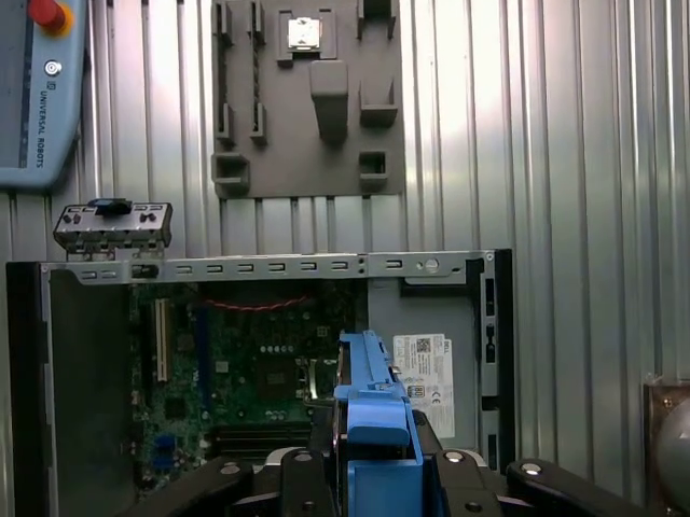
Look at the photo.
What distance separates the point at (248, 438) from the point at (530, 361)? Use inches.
roughly 12.6in
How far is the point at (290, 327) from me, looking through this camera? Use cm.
roughly 45.4cm
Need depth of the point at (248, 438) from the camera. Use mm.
roughly 454mm
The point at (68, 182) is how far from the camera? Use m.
roughly 0.475m
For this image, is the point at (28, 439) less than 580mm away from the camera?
yep
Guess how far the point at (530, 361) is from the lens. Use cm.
roughly 47.3cm
